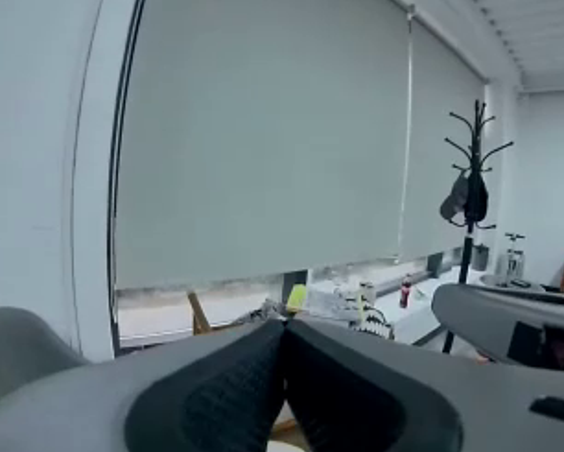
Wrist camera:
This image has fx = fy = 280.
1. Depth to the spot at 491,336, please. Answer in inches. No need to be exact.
5 inches
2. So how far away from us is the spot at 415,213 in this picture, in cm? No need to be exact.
197 centimeters
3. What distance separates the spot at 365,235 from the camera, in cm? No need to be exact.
168 centimeters
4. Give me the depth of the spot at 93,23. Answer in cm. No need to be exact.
59 centimeters
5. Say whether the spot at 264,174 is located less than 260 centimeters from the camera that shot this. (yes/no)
yes
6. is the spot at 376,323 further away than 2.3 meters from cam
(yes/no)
no
